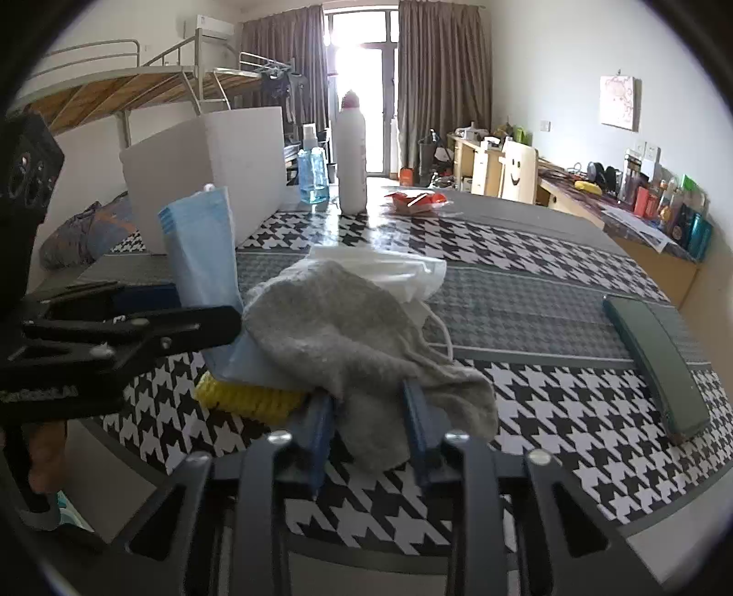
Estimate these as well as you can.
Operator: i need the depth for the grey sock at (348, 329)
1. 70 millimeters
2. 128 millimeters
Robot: 2. 128 millimeters
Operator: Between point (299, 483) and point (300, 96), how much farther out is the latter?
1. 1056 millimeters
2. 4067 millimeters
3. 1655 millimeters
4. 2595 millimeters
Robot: 4. 2595 millimeters
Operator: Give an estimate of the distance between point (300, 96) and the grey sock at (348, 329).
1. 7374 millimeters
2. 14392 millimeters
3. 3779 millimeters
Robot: 3. 3779 millimeters
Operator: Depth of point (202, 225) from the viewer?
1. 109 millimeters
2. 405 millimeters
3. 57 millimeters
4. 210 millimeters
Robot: 1. 109 millimeters
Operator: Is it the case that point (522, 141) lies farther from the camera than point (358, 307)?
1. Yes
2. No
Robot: 1. Yes
